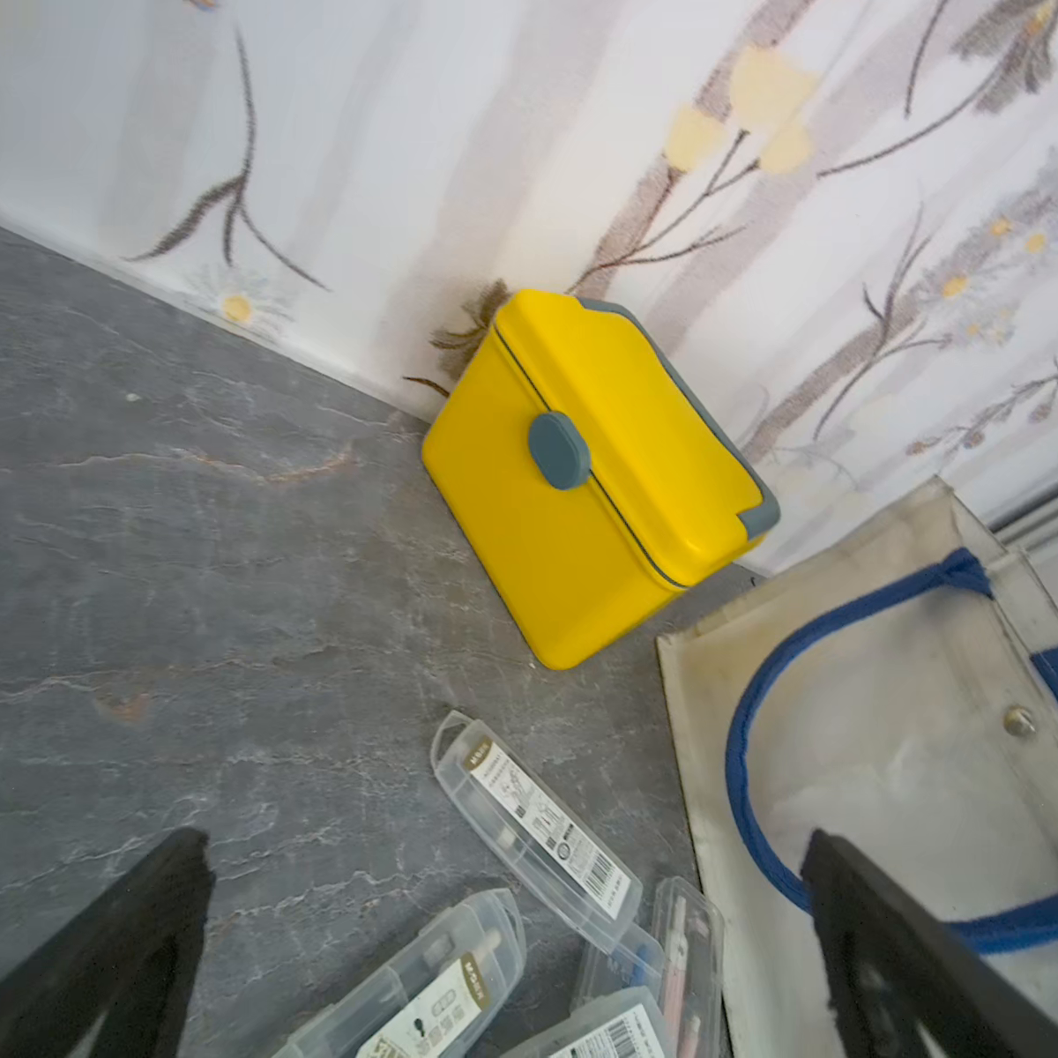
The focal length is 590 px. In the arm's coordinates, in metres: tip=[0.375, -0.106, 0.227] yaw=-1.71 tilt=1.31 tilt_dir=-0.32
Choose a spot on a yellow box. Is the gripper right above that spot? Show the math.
Yellow box: at (601, 490)
Spot straight below the gripper: (189, 1023)
Error right in the picture ≈ 0.121 m
Error up in the picture ≈ 0.228 m
Picture right, in the arm's axes = (cos(yaw), sin(yaw)) = (cos(-1.71), sin(-1.71)) = (-0.139, -0.990)
Picture up, in the arm's axes = (-sin(yaw), cos(yaw)) = (0.990, -0.139)
Move = error right × picture right + error up × picture up = 0.121 × (-0.139, -0.990) + 0.228 × (0.990, -0.139) = (0.209, -0.151) m
New position = tip + move = (0.375, -0.106) + (0.209, -0.151) = (0.584, -0.257) m
Length of the move = √(0.209² + (-0.151)²) = 0.258 m
Lined up (within 0.02 m)? 0.258 ≥ 0.02, so no
